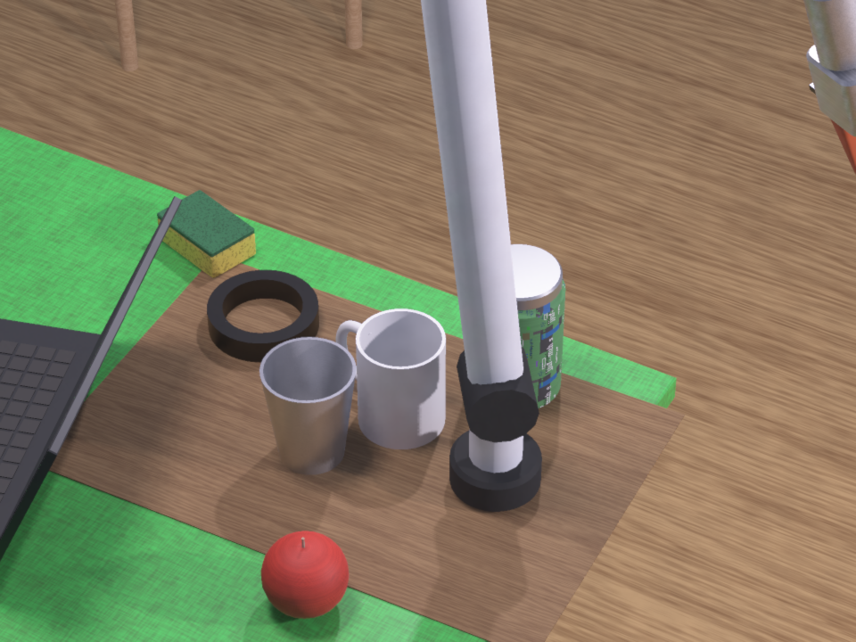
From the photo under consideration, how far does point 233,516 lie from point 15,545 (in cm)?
18.8

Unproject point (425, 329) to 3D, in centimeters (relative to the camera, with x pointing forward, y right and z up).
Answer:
(211.2, -0.2, -0.8)

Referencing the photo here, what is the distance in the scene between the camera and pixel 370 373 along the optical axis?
2068 millimetres

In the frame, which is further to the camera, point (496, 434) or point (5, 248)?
point (5, 248)

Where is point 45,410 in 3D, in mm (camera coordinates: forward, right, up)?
(2137, -345, -81)

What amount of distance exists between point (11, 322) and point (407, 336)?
38.8 cm

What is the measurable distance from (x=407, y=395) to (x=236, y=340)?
0.203m

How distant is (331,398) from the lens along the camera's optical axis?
2021 millimetres

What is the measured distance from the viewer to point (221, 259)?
2.283 m

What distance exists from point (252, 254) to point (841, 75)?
71.6 cm

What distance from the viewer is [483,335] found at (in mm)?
1939

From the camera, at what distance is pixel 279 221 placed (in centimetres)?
365.9

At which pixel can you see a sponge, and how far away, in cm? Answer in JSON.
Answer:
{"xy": [209, 234], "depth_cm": 228.9}

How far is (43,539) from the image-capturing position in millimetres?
2037

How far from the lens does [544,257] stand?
82.66 inches

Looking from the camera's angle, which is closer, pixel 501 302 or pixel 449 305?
pixel 501 302

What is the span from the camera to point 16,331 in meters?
2.219
